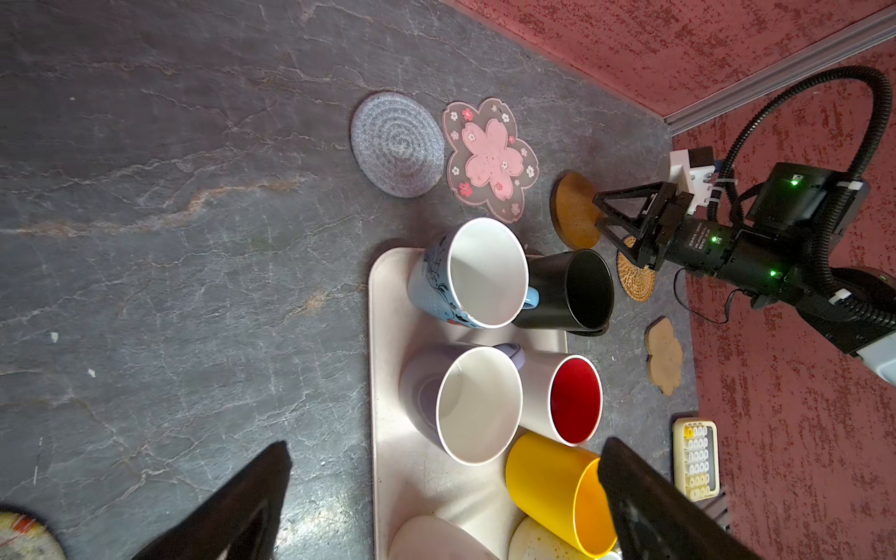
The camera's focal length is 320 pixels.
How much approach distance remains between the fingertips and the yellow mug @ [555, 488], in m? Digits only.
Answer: 0.119
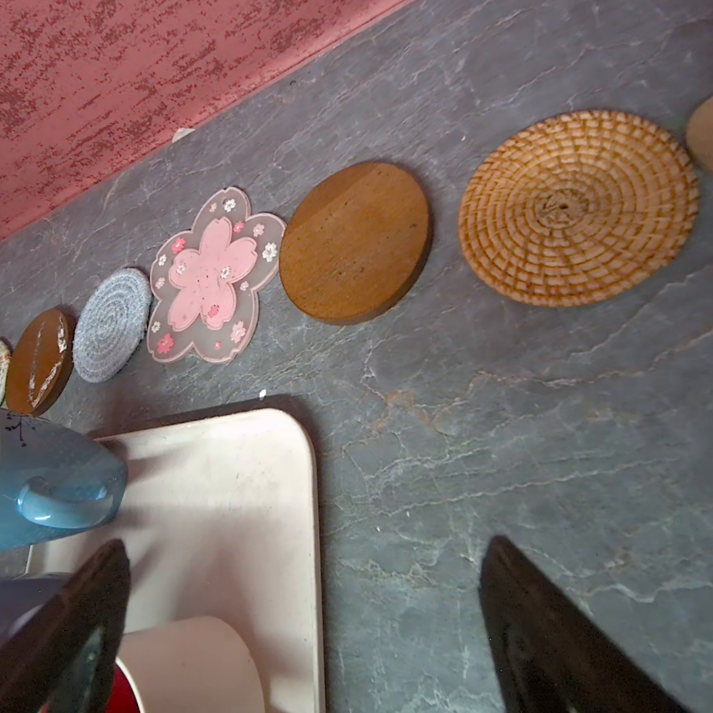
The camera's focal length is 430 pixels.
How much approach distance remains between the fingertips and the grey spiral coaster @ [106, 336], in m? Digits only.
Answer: 0.298
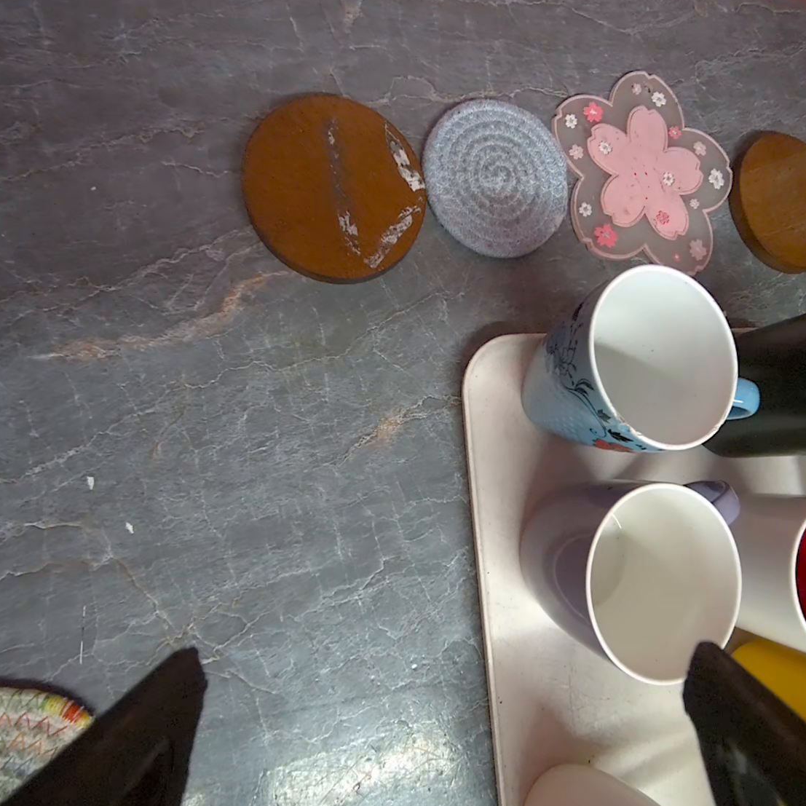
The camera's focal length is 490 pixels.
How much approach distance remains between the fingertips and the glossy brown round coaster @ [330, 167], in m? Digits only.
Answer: 0.261
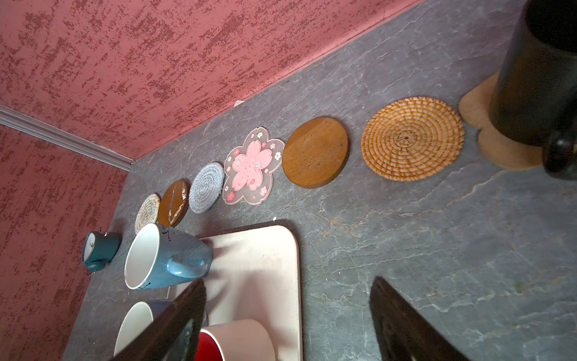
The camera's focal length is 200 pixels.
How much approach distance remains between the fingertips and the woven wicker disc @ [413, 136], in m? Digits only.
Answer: 0.179
